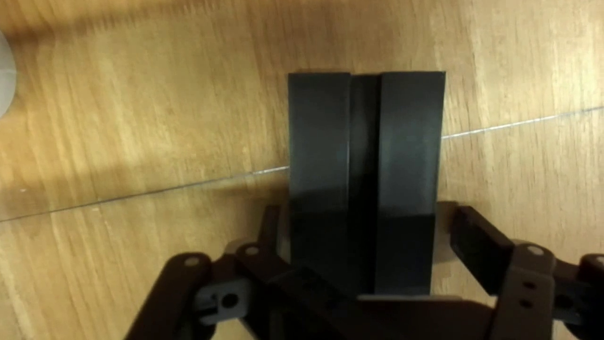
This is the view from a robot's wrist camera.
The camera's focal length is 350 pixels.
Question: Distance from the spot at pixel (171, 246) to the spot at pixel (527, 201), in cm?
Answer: 17.2 centimeters.

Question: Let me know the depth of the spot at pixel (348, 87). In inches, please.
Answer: 5.2 inches.

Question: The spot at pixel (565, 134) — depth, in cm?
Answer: 15.5 centimeters.

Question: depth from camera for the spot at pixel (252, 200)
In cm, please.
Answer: 16.7 centimeters.

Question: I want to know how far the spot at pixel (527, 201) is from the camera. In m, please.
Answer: 0.161 meters.

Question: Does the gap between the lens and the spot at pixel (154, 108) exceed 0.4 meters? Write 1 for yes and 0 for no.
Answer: 0

